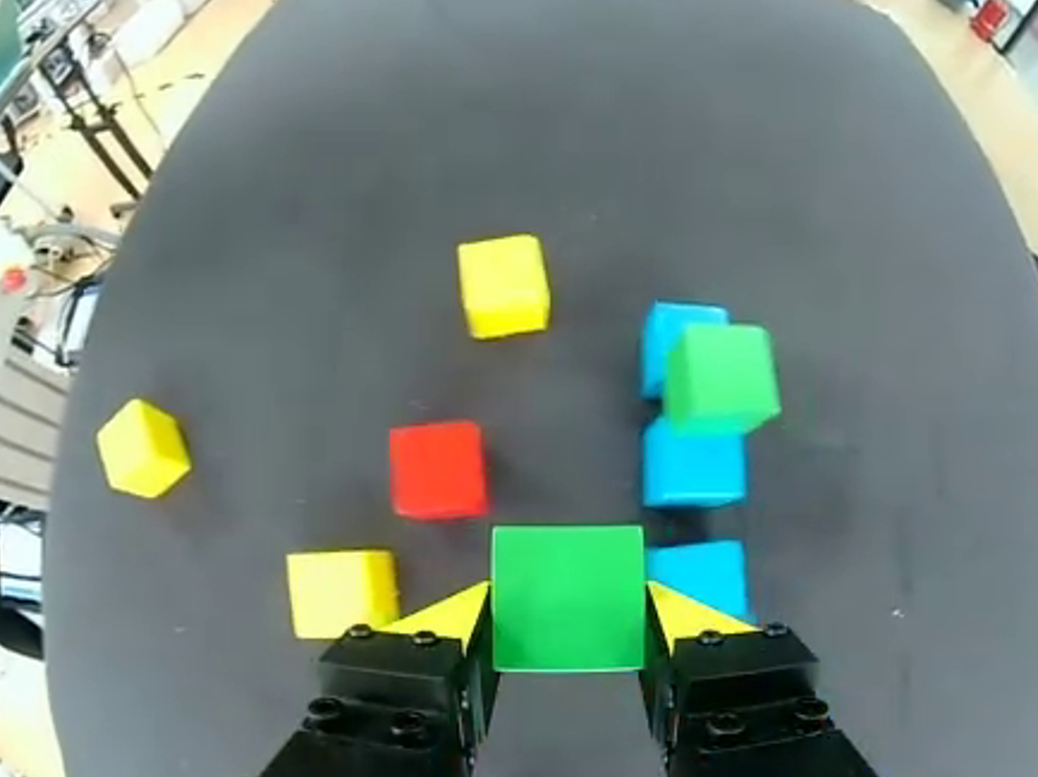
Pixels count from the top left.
Q: If the picture were rotated 90 degrees to the right, would the blue cube at (x=654, y=328) sit below or above the red cube at (x=436, y=457)?
1) above
2) below
A: 2
Q: Nudge the red cube at (x=436, y=457) a little leftward in the picture: are the blue cube at (x=654, y=328) and the red cube at (x=436, y=457) then further apart or closer together?
1) closer together
2) further apart
A: 2
